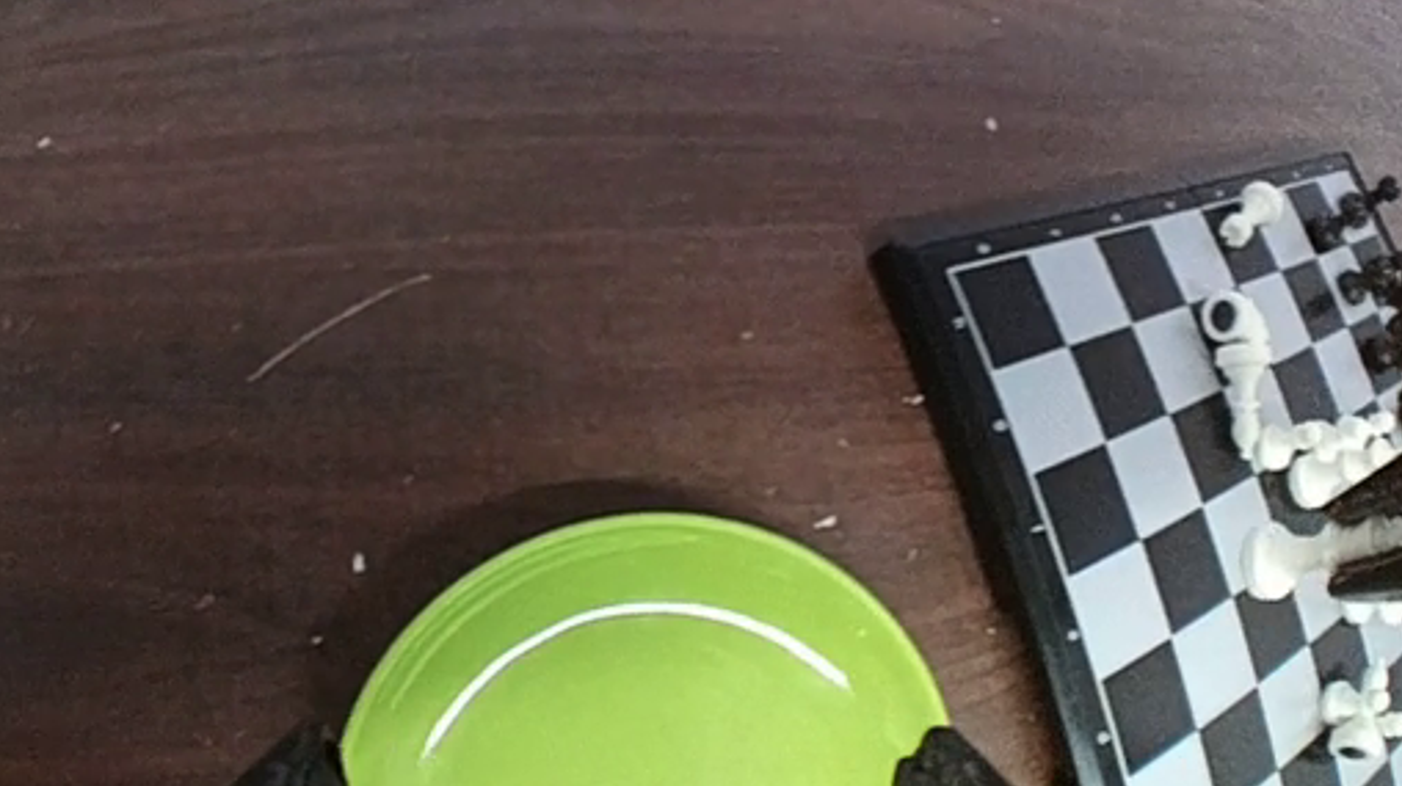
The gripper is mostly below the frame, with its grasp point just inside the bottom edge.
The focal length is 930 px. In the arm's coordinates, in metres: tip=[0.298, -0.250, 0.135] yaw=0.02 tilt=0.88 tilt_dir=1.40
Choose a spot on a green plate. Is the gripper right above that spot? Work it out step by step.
Green plate: pixel (641, 729)
Spot straight below the gripper: (509, 738)
Error right in the picture ≈ 0.031 m
Error up in the picture ≈ 0.002 m
Picture right, in the arm's axes = (cos(yaw), sin(yaw)) = (cos(0.02), sin(0.02)) = (1.000, 0.020)
Picture up, in the arm's axes = (-sin(yaw), cos(yaw)) = (-0.020, 1.000)
Move = error right * picture right + error up * picture up = 0.031 * (1.000, 0.020) + 0.002 * (-0.020, 1.000) = (0.031, 0.003) m
New position = tip + move = (0.298, -0.250) + (0.031, 0.003) = (0.329, -0.247) m
Distance to move = sqrt(0.031^2 + 0.003^2) = 0.031 m
Lined up (within 0.02 m)? 0.031 >= 0.02, so no
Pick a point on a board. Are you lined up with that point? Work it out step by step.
Board: pixel (1047, 321)
Spot straight below the gripper: (509, 738)
Error right in the picture ≈ 0.153 m
Error up in the picture ≈ 0.114 m
Picture right, in the arm's axes = (cos(yaw), sin(yaw)) = (cos(0.02), sin(0.02)) = (1.000, 0.020)
Picture up, in the arm's axes = (-sin(yaw), cos(yaw)) = (-0.020, 1.000)
Move = error right * picture right + error up * picture up = 0.153 * (1.000, 0.020) + 0.114 * (-0.020, 1.000) = (0.151, 0.117) m
New position = tip + move = (0.298, -0.250) + (0.151, 0.117) = (0.449, -0.133) m
Distance to move = sqrt(0.151^2 + 0.117^2) = 0.191 m
Lined up (within 0.02 m)? 0.191 >= 0.02, so no
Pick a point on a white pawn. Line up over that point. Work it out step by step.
White pawn: pixel (1262, 202)
Spot straight below the gripper: (509, 738)
Error right in the picture ≈ 0.264 m
Error up in the picture ≈ 0.166 m
Picture right, in the arm's axes = (cos(yaw), sin(yaw)) = (cos(0.02), sin(0.02)) = (1.000, 0.020)
Picture up, in the arm's axes = (-sin(yaw), cos(yaw)) = (-0.020, 1.000)
Move = error right * picture right + error up * picture up = 0.264 * (1.000, 0.020) + 0.166 * (-0.020, 1.000) = (0.261, 0.171) m
New position = tip + move = (0.298, -0.250) + (0.261, 0.171) = (0.559, -0.079) m
Distance to move = sqrt(0.261^2 + 0.171^2) = 0.312 m
Lined up already (within 0.02 m)? 0.312 >= 0.02, so no
